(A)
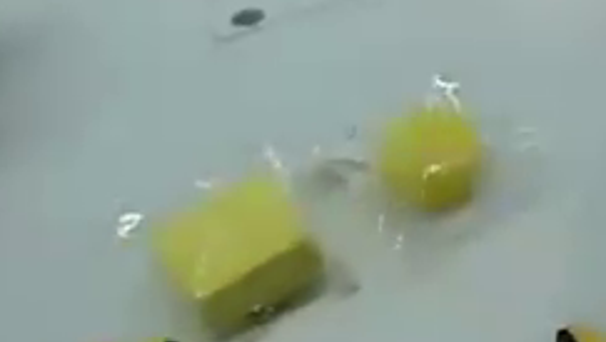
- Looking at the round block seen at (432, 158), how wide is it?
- 7.4 centimetres.
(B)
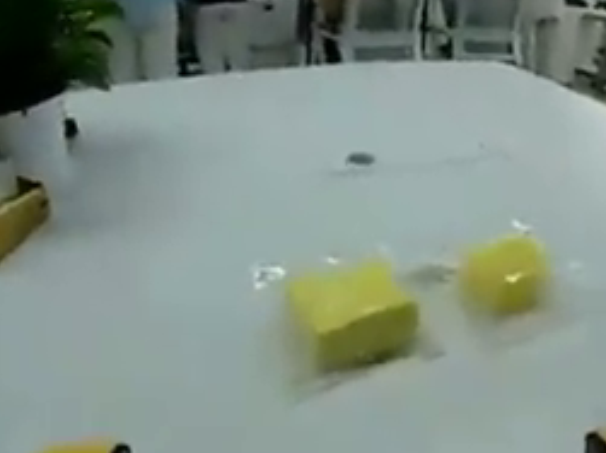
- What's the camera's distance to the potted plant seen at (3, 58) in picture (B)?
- 46.4 centimetres.
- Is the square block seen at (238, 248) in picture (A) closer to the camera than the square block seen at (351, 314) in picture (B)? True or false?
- True.
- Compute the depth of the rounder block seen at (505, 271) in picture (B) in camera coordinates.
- 44.3 centimetres.
